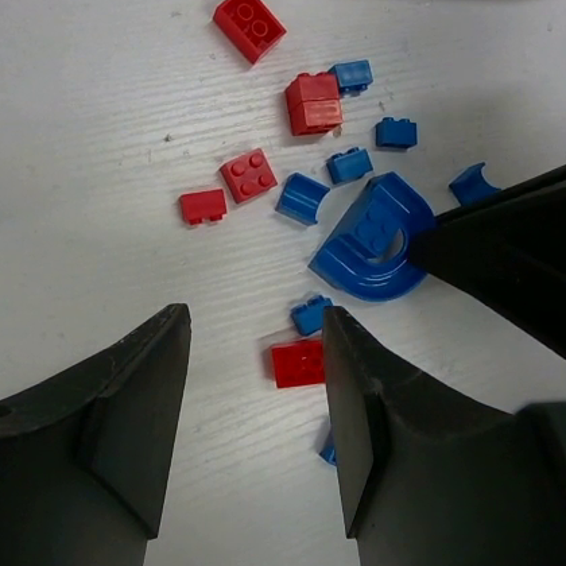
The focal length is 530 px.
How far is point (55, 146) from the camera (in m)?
0.19
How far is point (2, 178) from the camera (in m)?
0.18
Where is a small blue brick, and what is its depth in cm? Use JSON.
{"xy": [395, 134], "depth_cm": 22.3}
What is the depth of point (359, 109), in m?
0.22
